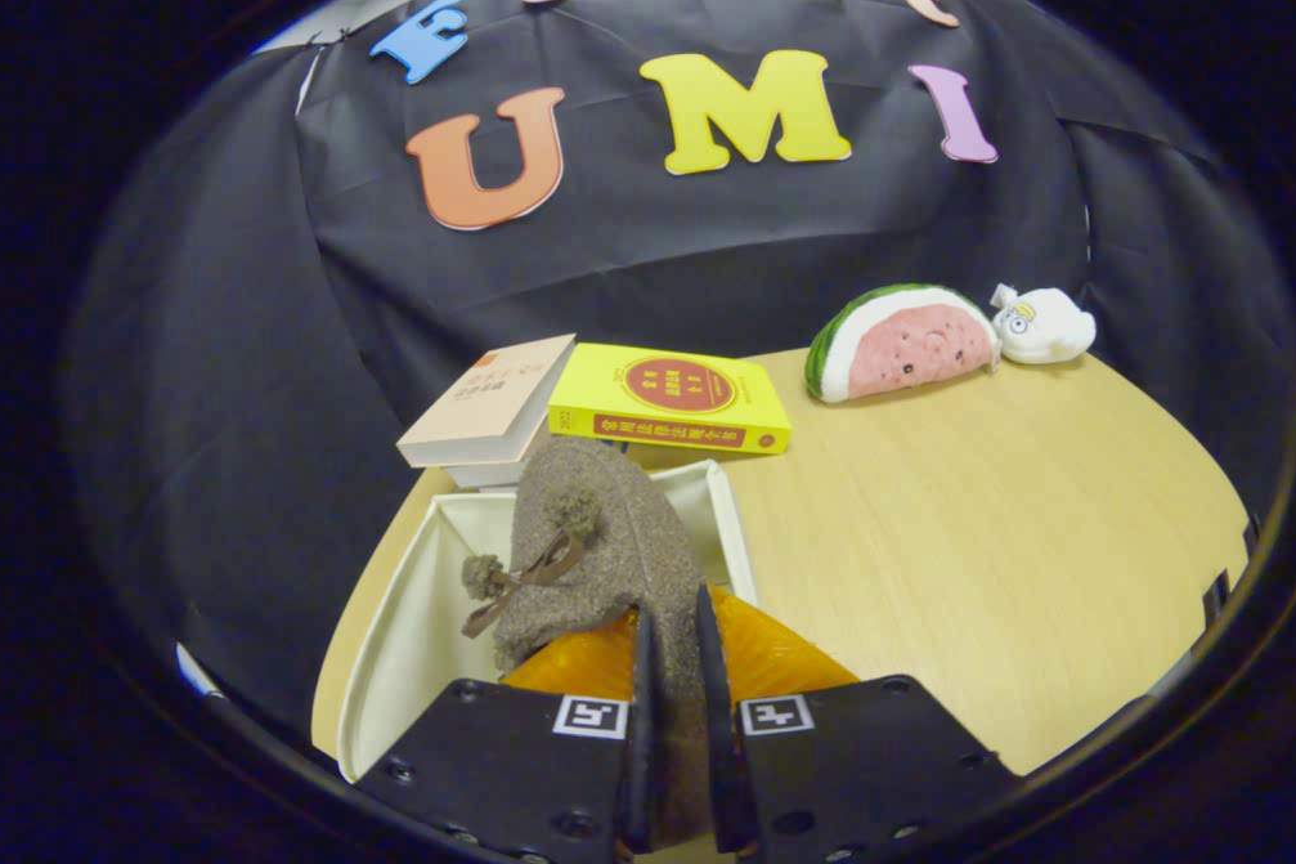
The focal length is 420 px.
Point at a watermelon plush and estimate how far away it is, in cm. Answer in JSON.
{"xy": [911, 338], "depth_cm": 47.5}
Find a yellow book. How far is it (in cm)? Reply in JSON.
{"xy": [642, 395], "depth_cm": 45.0}
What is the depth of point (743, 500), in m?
0.407
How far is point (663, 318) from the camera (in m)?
0.763
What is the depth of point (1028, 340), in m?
0.475
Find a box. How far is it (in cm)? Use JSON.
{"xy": [420, 653], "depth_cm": 15.4}
